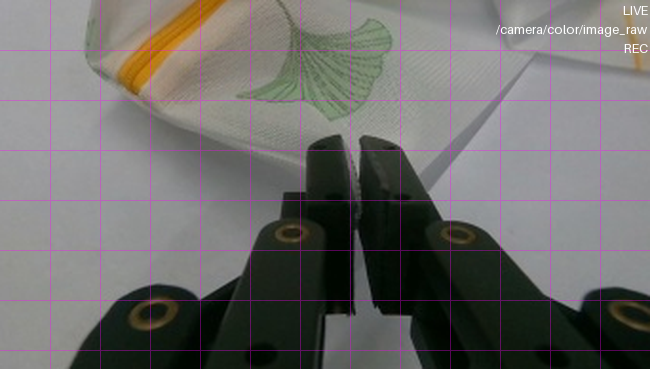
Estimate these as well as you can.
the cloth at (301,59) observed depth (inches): 6.0
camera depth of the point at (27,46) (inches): 6.5
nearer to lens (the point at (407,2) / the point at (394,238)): point at (394,238)
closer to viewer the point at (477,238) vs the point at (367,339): point at (477,238)
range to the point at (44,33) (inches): 6.6
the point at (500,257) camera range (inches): 2.8
